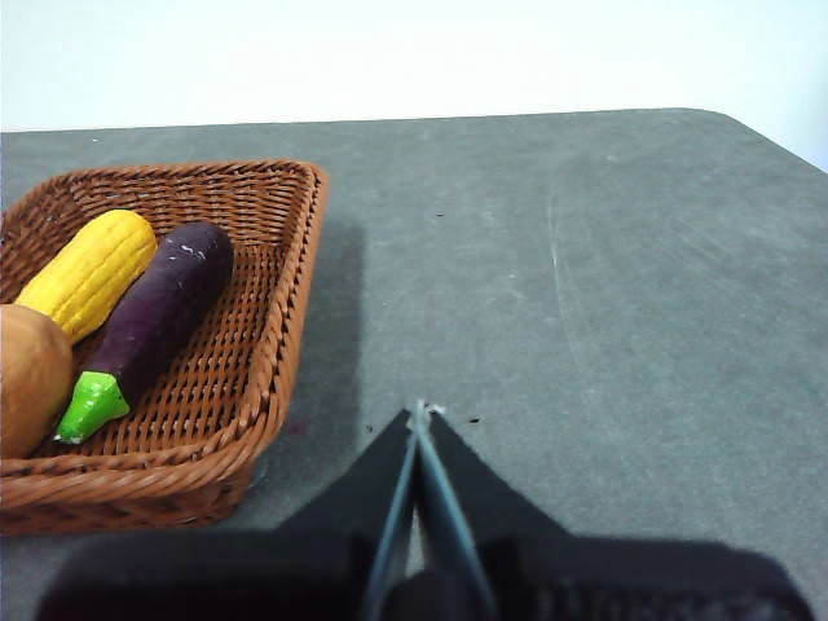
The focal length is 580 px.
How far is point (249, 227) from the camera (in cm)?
41.7
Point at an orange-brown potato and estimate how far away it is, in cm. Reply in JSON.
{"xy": [25, 377], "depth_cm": 23.6}
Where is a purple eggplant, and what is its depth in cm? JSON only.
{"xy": [163, 317], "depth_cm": 29.9}
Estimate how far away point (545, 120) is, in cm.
70.4
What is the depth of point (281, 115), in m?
0.703
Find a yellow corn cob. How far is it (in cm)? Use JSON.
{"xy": [89, 268], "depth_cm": 32.4}
